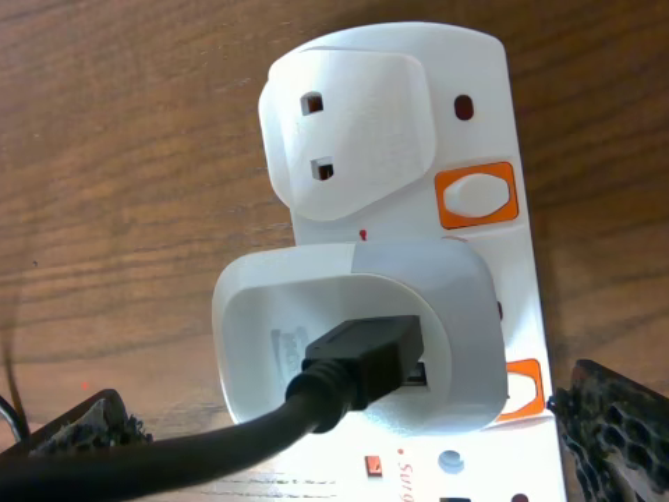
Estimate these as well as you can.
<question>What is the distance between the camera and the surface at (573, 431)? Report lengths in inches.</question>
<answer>Maybe 3.4 in.</answer>
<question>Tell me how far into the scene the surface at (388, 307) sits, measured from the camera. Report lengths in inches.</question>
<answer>The depth is 3.7 in.</answer>
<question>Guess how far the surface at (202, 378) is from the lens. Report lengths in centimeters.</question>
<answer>Its depth is about 17.9 cm.</answer>
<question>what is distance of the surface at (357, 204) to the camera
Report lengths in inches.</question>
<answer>Approximately 5.0 in.</answer>
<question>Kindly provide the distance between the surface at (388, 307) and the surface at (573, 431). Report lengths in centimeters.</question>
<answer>Best guess: 4.3 cm.</answer>
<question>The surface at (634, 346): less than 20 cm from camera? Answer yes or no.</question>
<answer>Yes</answer>
